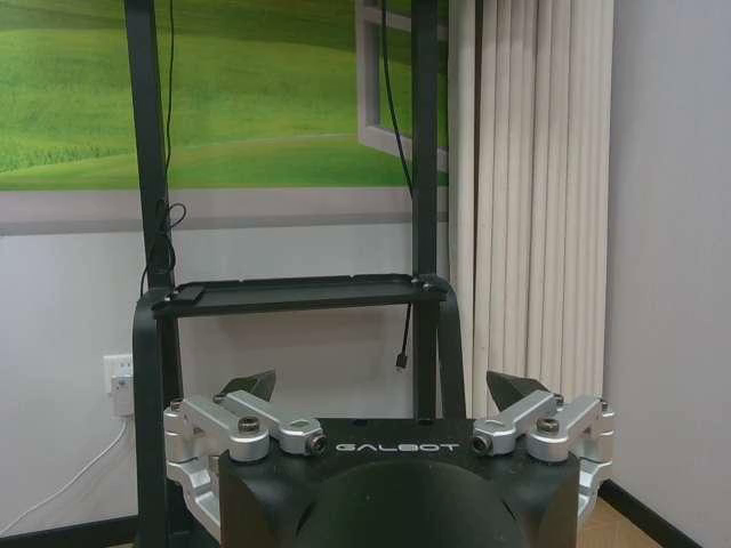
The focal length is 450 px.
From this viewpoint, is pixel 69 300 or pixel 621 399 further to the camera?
pixel 621 399

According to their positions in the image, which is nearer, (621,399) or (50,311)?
(50,311)

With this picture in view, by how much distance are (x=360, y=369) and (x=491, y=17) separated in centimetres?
81.4

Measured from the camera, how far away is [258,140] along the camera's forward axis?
941mm

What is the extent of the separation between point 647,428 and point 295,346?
798 mm

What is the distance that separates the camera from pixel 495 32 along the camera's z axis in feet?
2.963

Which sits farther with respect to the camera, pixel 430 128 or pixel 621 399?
pixel 621 399

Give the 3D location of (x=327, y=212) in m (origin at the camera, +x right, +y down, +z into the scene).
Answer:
(-0.075, -0.143, 1.003)

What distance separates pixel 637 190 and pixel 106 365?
1.186m

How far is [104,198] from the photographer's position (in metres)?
0.885

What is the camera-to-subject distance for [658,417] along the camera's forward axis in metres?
0.938

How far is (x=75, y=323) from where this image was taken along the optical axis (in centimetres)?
90.4

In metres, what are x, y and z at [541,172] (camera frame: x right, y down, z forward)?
(0.394, -0.225, 0.965)

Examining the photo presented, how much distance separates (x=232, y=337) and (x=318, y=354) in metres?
0.198

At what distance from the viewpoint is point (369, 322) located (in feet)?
3.481

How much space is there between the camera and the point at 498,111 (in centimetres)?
92.7

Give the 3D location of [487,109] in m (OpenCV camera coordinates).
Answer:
(0.263, -0.348, 0.923)

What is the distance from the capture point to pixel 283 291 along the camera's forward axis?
31.35 inches

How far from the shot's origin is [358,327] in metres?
1.056

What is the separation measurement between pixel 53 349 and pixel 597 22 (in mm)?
1334

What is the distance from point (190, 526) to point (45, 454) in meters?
0.342
